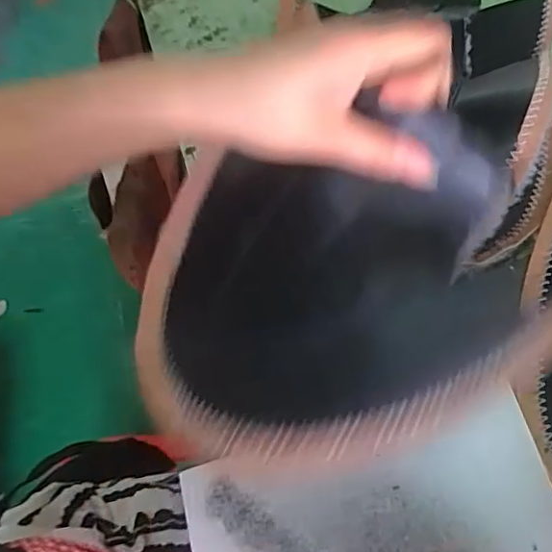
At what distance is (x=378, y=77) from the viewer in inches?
10.31

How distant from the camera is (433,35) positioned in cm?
25.5

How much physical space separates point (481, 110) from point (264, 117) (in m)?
0.19

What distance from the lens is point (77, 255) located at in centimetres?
140.8

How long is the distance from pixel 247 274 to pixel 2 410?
1131mm

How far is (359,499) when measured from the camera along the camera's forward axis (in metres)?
0.30

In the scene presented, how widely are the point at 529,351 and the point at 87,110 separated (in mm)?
247

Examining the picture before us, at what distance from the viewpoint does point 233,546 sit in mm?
316

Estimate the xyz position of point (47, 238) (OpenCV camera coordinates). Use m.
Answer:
(-0.505, -0.085, 1.437)

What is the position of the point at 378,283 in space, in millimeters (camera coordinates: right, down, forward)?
(61, 4, 317)

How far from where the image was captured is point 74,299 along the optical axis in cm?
137.4

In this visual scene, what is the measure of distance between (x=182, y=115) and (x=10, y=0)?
177.3 cm

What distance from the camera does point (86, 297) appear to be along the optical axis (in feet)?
4.49

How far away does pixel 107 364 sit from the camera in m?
1.31

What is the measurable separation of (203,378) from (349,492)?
0.11m

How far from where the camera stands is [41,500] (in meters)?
0.51

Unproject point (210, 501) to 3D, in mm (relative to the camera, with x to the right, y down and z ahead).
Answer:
(-33, 127, 328)
